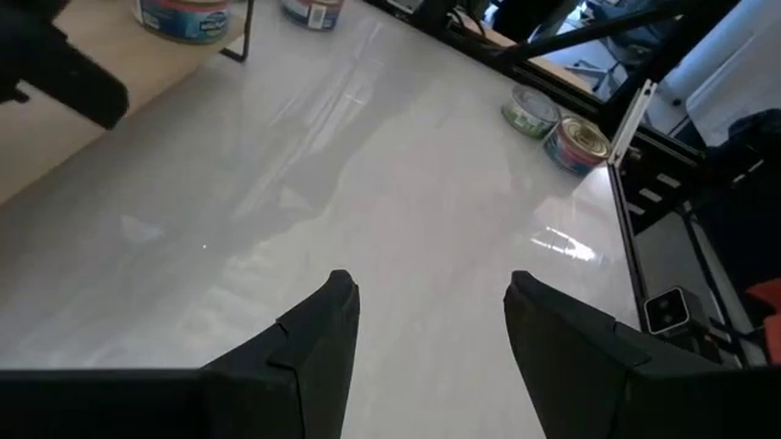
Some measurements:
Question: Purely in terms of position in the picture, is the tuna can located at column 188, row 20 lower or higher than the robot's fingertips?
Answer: higher

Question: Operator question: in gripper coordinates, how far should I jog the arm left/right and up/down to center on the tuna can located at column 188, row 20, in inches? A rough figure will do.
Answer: left by 8 in; up by 4 in

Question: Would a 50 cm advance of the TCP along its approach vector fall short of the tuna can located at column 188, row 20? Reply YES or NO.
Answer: NO

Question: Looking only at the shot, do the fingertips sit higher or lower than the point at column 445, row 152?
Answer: lower

